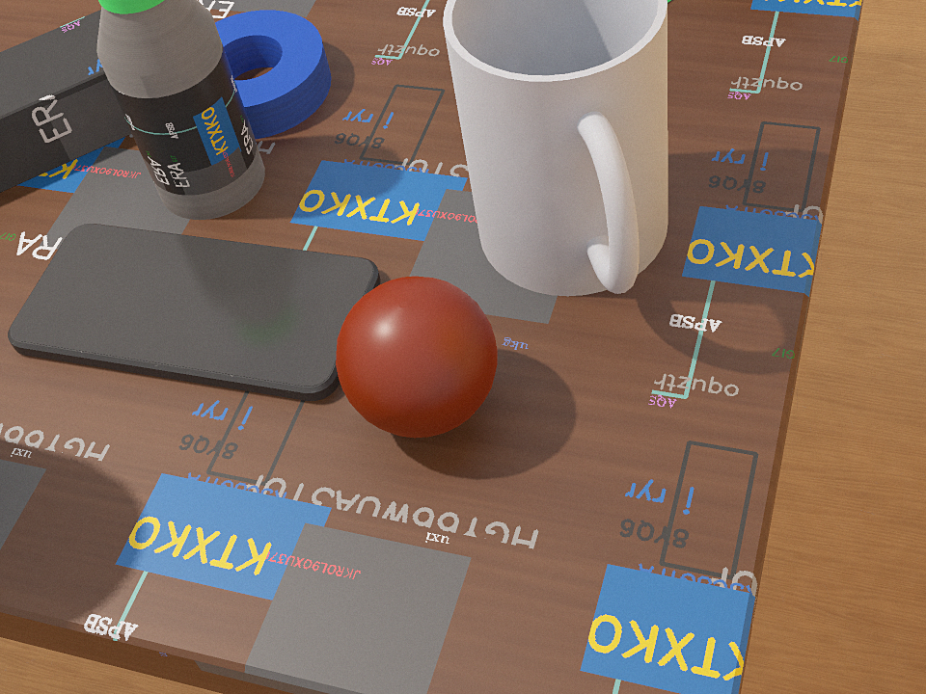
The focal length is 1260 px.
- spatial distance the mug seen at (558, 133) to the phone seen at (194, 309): 16.7 cm
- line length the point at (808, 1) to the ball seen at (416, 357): 29.0 cm
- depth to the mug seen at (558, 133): 42.4 cm
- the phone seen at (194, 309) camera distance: 50.0 cm
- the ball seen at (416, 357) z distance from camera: 41.6 cm
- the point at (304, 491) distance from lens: 45.0 cm
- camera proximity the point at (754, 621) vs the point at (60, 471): the point at (60, 471)
